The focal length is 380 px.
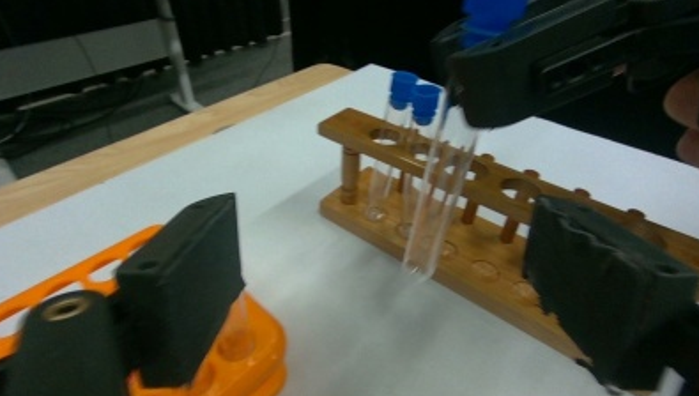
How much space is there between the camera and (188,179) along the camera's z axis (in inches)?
13.86

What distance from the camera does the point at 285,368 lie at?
19.7 centimetres

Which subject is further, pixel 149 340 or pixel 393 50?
pixel 393 50

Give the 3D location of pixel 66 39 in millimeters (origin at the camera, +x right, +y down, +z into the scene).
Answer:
(-986, -552, 1321)

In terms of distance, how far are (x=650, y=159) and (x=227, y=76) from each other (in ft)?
6.554

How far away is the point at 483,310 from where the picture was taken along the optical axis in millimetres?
252

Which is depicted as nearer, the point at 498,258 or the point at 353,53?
the point at 498,258

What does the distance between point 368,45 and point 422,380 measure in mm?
1218

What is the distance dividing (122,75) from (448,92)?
222.8 centimetres

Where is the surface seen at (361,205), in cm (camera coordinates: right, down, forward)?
(1.0, 0.6, 30.8)

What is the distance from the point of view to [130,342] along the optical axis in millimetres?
64

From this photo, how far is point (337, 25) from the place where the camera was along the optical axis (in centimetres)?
135.2

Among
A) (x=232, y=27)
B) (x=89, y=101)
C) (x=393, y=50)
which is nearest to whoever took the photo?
(x=393, y=50)

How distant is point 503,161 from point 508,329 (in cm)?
19.9

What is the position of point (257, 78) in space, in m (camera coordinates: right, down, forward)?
(-0.490, -0.636, 2.042)

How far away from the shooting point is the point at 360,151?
25.3 centimetres

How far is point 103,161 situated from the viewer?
406 mm

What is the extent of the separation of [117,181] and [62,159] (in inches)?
54.85

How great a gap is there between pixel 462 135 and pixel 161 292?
92mm

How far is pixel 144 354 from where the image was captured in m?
0.067

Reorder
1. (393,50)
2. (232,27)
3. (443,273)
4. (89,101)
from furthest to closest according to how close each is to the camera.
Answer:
(232,27)
(89,101)
(393,50)
(443,273)

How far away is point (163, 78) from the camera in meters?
2.005

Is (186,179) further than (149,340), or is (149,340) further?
(186,179)
